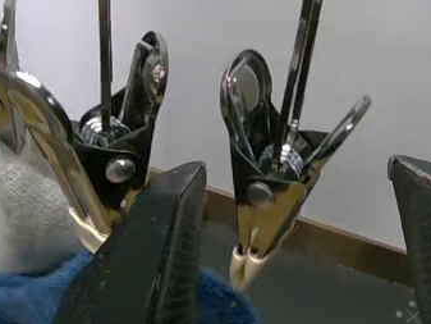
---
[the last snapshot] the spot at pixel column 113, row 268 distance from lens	7cm
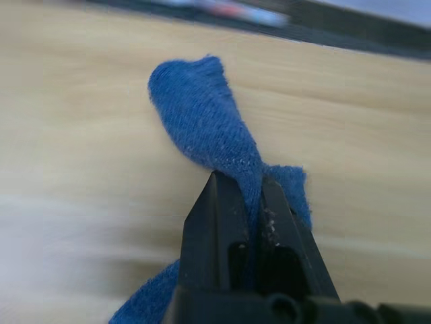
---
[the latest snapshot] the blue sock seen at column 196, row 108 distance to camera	9cm
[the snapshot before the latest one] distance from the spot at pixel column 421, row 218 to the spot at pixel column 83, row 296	6cm
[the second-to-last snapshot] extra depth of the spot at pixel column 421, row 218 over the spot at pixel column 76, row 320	2cm
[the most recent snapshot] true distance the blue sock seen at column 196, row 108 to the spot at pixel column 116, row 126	4cm
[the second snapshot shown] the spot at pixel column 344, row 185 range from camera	11cm
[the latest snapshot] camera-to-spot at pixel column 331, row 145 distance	11cm
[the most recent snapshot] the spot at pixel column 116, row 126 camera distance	11cm
